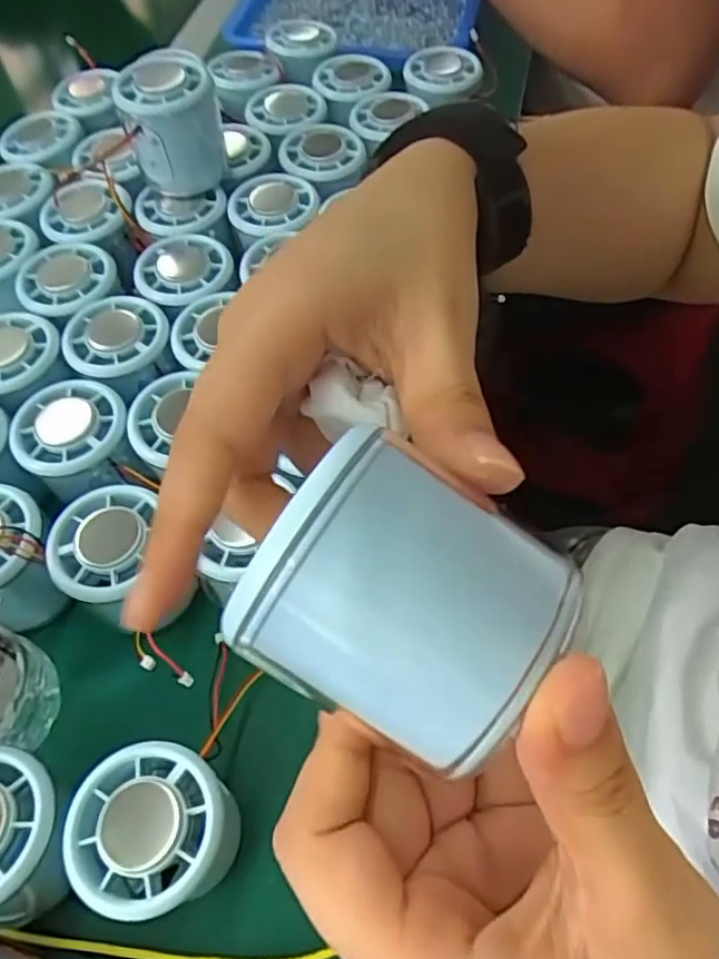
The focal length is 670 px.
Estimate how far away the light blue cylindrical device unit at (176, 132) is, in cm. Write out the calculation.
Opposite edges: (147, 53), (205, 192)
Actual size: about 9.1 cm
Apparent size = sqrt((205 - 147)^2 + (192 - 53)^2) = 151 px
Depth = focal length * actual size / apparent size = 670 * 9.1 / 151 = 40.4 cm
